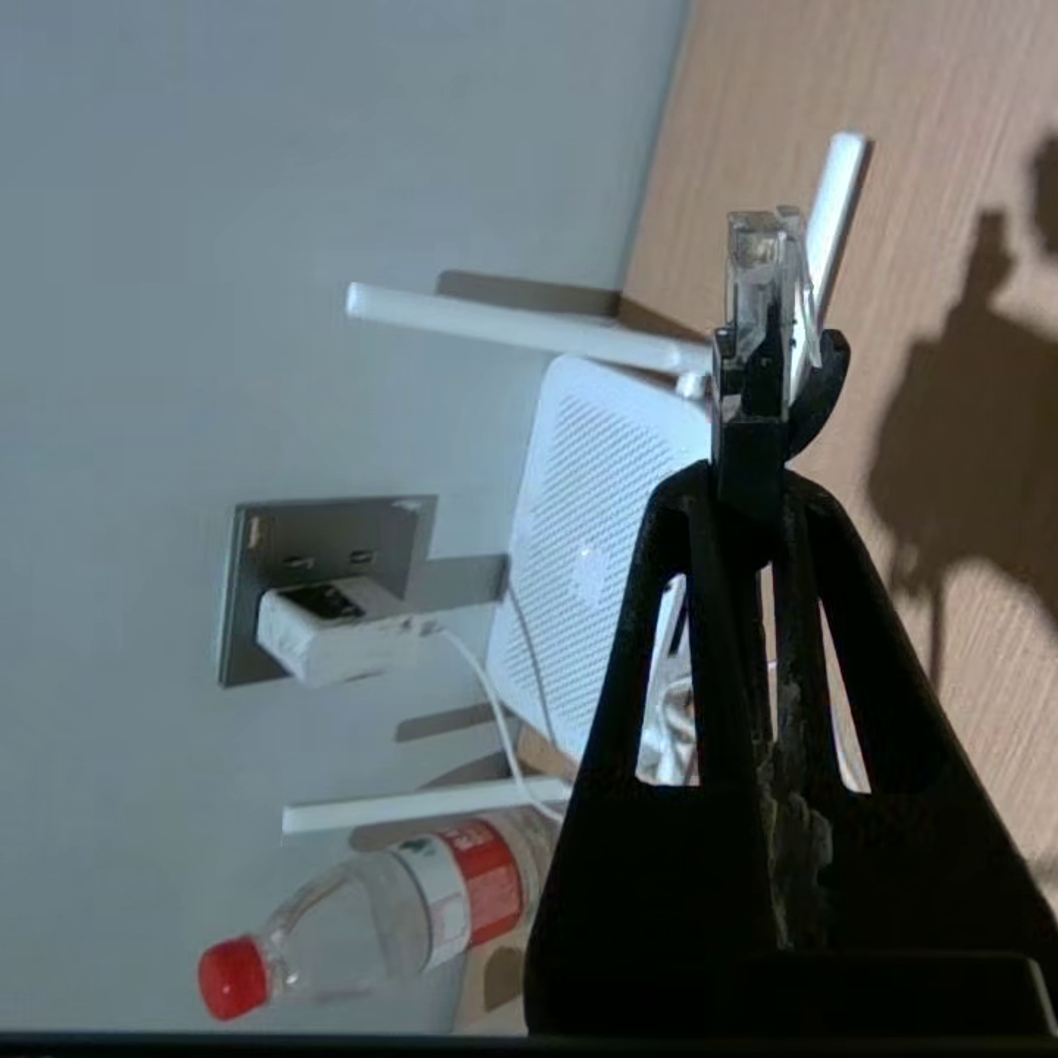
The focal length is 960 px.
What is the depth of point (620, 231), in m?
0.487
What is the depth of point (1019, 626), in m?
0.401
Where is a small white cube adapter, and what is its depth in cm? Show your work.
Location: (335, 629)
Opposite edges: (259, 644), (419, 617)
Size in the image = sqrt((419 - 259)**2 + (644 - 617)**2) = 162 px
Real size ~ 7.2 cm
Distance = focal length * real size / size in the image = 960 * 7.2 / 162 = 42.7 cm
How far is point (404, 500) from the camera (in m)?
0.465
